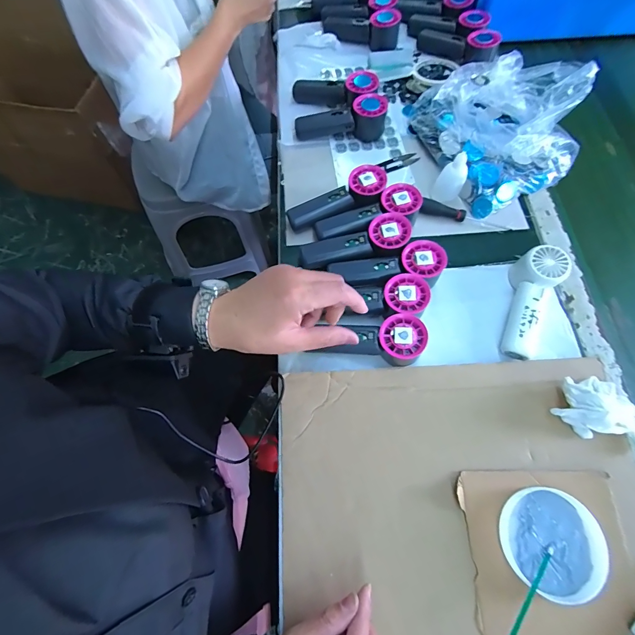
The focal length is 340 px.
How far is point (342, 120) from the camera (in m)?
0.554
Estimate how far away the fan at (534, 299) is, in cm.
44.8
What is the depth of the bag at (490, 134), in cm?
54.1
